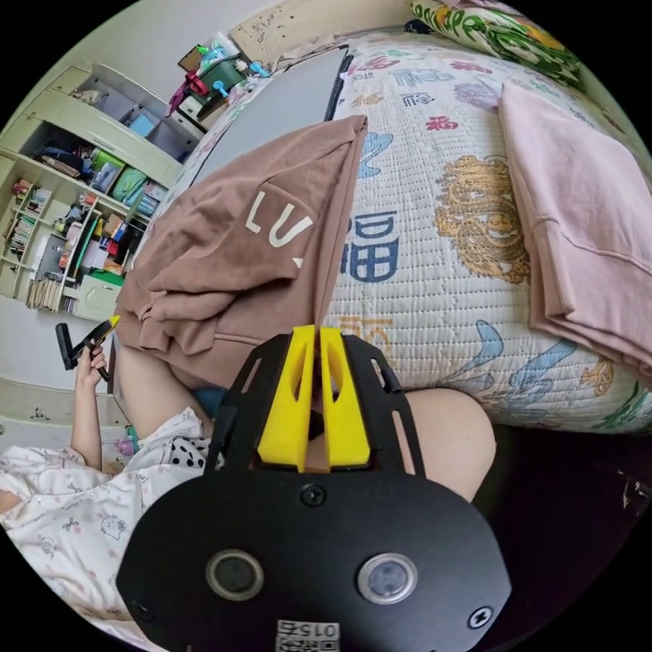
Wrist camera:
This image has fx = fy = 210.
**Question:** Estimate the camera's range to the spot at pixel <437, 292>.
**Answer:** 8.2 inches.

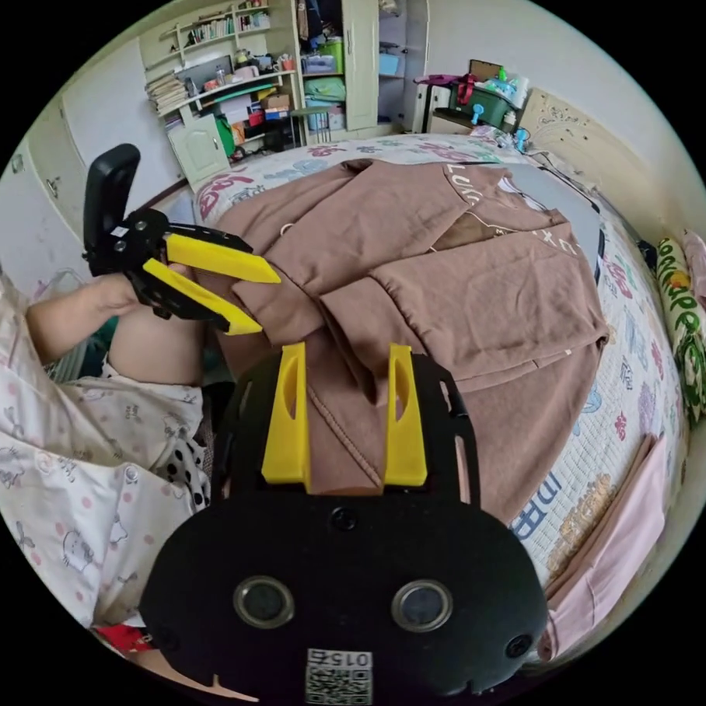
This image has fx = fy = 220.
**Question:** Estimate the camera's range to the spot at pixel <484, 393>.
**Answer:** 9.4 inches.

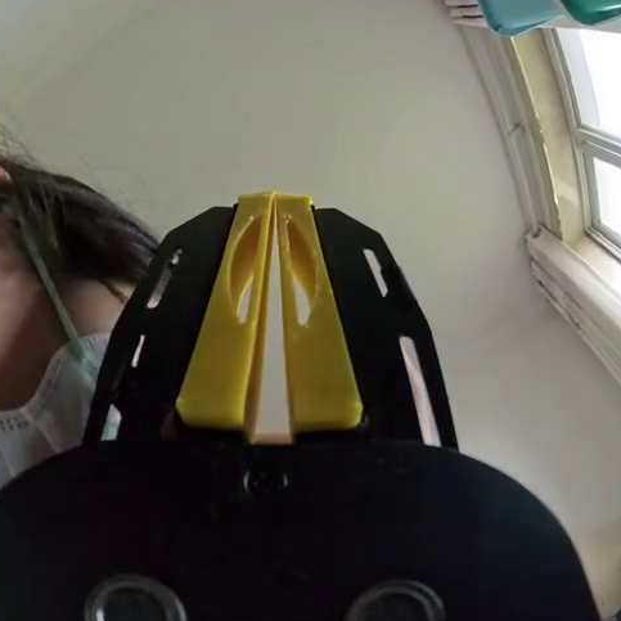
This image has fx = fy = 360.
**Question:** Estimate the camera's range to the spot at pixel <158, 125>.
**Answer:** 92.7 inches.

